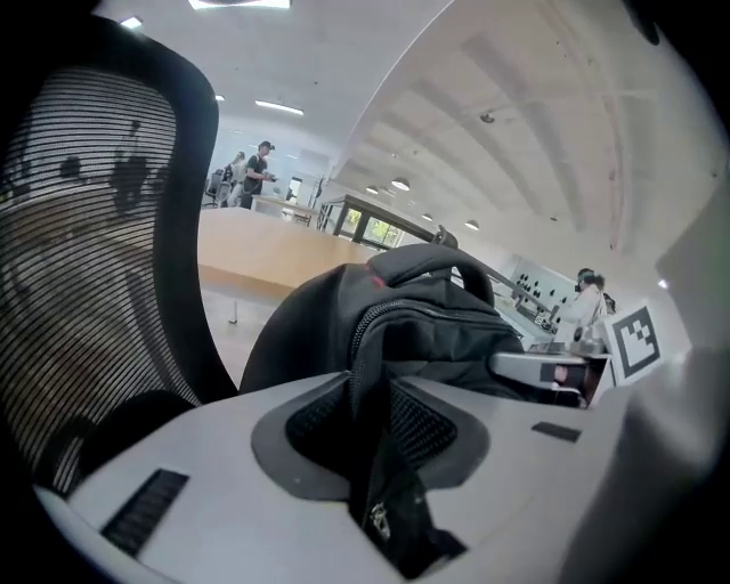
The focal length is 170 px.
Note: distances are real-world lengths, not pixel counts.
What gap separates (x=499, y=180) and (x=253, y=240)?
20.069ft

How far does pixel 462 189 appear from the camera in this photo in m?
5.38

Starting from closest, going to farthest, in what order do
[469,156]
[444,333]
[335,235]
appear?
[444,333] → [335,235] → [469,156]

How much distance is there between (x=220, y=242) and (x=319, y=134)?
18.798 feet

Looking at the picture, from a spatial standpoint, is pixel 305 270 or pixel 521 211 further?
pixel 521 211

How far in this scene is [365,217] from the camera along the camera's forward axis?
42.74 inches

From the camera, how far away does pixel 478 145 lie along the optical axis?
291.0 cm

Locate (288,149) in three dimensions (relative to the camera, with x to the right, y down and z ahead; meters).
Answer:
(-2.399, -4.130, 3.958)

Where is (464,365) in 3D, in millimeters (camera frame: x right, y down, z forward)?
(107, 85, 170)

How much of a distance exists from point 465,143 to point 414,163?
7.186 feet

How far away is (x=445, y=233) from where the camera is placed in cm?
109.2

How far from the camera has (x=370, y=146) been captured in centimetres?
475.6

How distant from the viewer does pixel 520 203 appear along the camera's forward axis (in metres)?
4.20

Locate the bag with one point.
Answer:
[422, 324]

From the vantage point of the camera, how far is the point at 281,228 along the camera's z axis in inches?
27.65

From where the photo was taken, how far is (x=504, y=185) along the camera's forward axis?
3845 millimetres

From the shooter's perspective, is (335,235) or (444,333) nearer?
(444,333)

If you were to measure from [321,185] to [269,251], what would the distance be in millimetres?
5158
